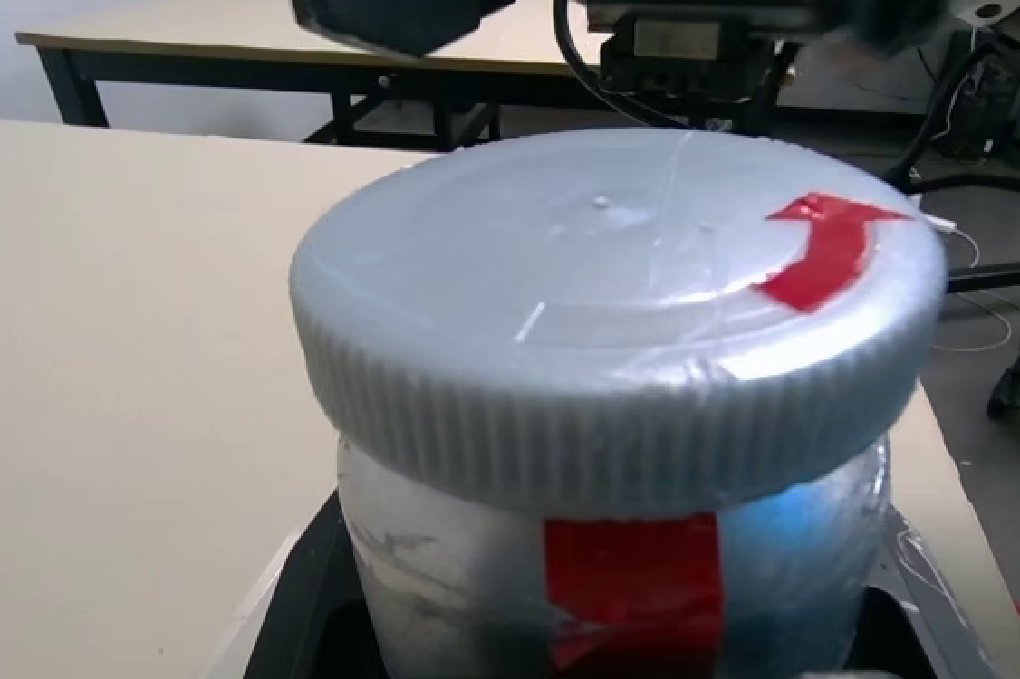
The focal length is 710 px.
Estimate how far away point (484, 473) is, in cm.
5.6
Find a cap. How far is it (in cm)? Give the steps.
Location: (595, 323)
Opposite edges: (298, 323), (933, 323)
Apparent size = 933 − 298 = 635 px
Actual size ≈ 5.4 cm
Distance from the camera = focal length × actual size ÷ apparent size = 710 × 5.4 ÷ 635 = 6.0 cm
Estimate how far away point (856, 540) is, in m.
0.070
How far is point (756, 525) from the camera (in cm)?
6.3
